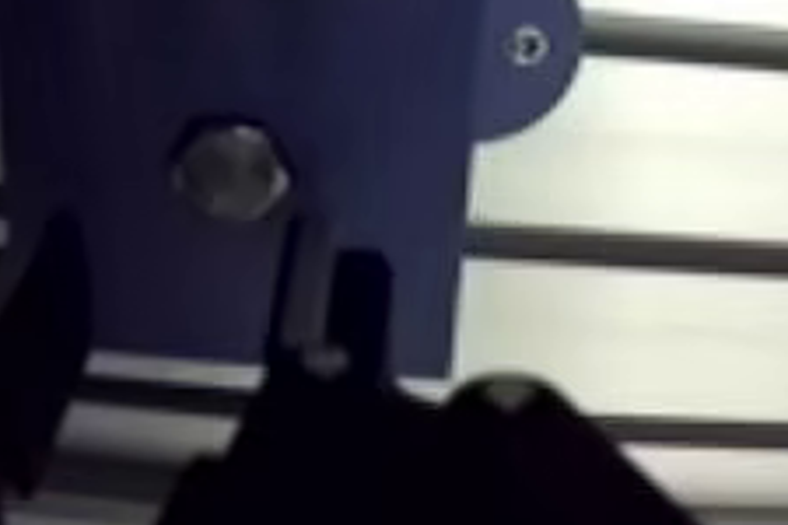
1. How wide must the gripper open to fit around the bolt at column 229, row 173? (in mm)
18 millimetres
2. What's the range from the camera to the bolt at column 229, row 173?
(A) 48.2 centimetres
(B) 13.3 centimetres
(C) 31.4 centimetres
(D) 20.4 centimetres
(D)
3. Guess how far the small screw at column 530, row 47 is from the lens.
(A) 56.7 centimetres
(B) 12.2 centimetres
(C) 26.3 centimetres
(C)
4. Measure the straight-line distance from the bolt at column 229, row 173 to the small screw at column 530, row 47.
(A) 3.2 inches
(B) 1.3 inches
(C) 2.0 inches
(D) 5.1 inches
(A)
